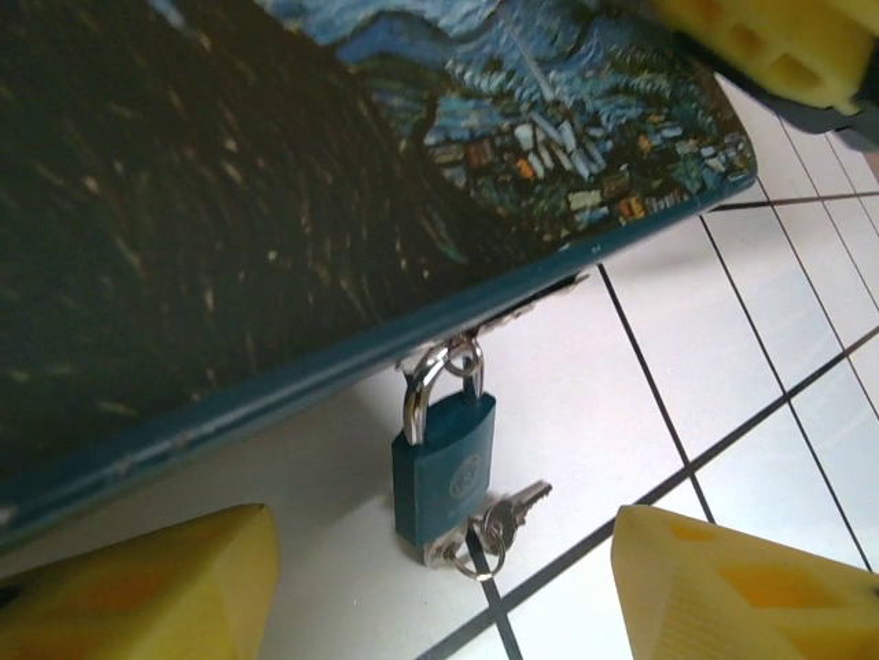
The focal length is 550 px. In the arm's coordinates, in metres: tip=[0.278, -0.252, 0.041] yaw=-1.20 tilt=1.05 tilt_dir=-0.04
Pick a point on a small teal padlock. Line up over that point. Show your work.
Small teal padlock: pixel (442, 475)
Spot straight below the gripper: (359, 544)
Error right in the picture: about 0.004 m
Error up in the picture: about 0.011 m
Picture right, in the arm's axes = (cos(yaw), sin(yaw)) = (cos(-1.20), sin(-1.20)) = (0.362, -0.932)
Picture up, in the arm's axes = (-sin(yaw), cos(yaw)) = (0.932, 0.362)
Move = error right * picture right + error up * picture up = 0.004 * (0.362, -0.932) + 0.011 * (0.932, 0.362) = (0.012, 0.000) m
Target = tip + move = (0.278, -0.252) + (0.012, 0.000) = (0.290, -0.252) m
Length of the move = sqrt(0.012^2 + 0.000^2) = 0.012 m
Already lined up (within 0.02 m)? 0.012 < 0.02, so yes
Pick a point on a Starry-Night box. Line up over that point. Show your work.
Starry-Night box: pixel (206, 206)
Spot straight below the gripper: (359, 544)
Error right in the picture: about -0.052 m
Error up in the picture: about 0.020 m
Picture right, in the arm's axes = (cos(yaw), sin(yaw)) = (cos(-1.20), sin(-1.20)) = (0.362, -0.932)
Picture up, in the arm's axes = (-sin(yaw), cos(yaw)) = (0.932, 0.362)
Move = error right * picture right + error up * picture up = -0.052 * (0.362, -0.932) + 0.020 * (0.932, 0.362) = (0.000, 0.056) m
Target = tip + move = (0.278, -0.252) + (0.000, 0.056) = (0.278, -0.196) m
Length of the move = sqrt(0.000^2 + 0.056^2) = 0.056 m
Already lined up (within 0.02 m)? 0.056 >= 0.02, so no
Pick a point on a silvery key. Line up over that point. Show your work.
Silvery key: pixel (519, 506)
Spot straight below the gripper: (359, 544)
Error right in the picture: about 0.046 m
Error up in the picture: about 0.012 m
Picture right, in the arm's axes = (cos(yaw), sin(yaw)) = (cos(-1.20), sin(-1.20)) = (0.362, -0.932)
Picture up, in the arm's axes = (-sin(yaw), cos(yaw)) = (0.932, 0.362)
Move = error right * picture right + error up * picture up = 0.046 * (0.362, -0.932) + 0.012 * (0.932, 0.362) = (0.028, -0.039) m
Target = tip + move = (0.278, -0.252) + (0.028, -0.039) = (0.306, -0.291) m
Length of the move = sqrt(0.028^2 + (-0.039)^2) = 0.048 m
Already lined up (within 0.02 m)? 0.048 >= 0.02, so no
